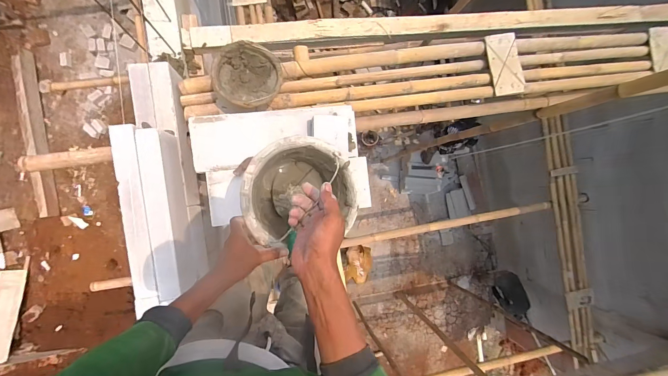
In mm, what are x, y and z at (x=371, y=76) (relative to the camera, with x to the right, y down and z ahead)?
(173, -516, 1407)

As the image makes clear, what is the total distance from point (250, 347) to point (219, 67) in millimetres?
991

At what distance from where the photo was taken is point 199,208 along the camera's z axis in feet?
4.641

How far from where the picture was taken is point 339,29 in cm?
154.3

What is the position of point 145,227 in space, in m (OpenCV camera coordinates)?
(-0.655, 0.138, 1.053)

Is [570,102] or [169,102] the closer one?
[169,102]

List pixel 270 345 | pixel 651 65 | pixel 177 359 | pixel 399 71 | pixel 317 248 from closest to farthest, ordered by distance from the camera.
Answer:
pixel 317 248, pixel 177 359, pixel 270 345, pixel 399 71, pixel 651 65

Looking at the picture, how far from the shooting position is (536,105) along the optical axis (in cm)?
171.9

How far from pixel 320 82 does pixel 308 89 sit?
2.72 inches

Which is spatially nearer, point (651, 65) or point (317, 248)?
point (317, 248)

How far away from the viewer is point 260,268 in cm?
80.1

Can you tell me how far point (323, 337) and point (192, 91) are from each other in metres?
1.234

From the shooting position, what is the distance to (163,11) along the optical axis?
1412 mm

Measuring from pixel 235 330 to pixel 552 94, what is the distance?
1.873m

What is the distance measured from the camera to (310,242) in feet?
1.357

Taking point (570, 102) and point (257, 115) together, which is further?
point (570, 102)

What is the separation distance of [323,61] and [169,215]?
36.90 inches

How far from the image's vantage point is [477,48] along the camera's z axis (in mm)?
1450

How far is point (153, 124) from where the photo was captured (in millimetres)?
1244

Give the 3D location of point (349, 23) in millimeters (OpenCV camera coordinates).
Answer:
(80, -837, 1546)

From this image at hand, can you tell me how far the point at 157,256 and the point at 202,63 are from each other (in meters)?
0.984

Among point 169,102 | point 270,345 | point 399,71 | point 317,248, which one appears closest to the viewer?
point 317,248

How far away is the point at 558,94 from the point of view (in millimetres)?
1593
